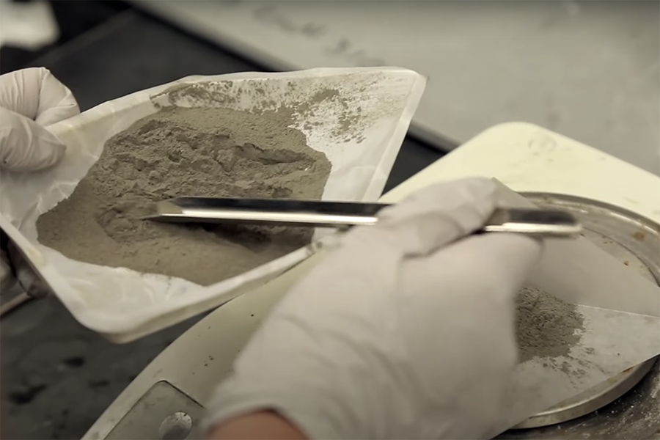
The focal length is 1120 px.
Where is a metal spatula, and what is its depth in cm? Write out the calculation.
Pixel: (339, 215)
Edges: (149, 207), (578, 222)
Span in the image = √((578 − 149)² + (222 − 207)²) = 429 px
Actual span ≈ 16.6 cm
Distance from the camera = focal length × actual span / span in the image = 1120 × 16.6 / 429 = 43.3 cm
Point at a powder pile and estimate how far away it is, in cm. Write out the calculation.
Pixel: (188, 173)
Edges: (39, 232), (327, 160)
Span in the image = √((327 − 39)² + (232 − 160)²) = 297 px
Actual span ≈ 12.6 cm
Distance from the camera = focal length × actual span / span in the image = 1120 × 12.6 / 297 = 47.5 cm
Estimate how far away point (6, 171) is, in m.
0.471
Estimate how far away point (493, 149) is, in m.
0.608
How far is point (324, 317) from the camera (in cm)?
39.5
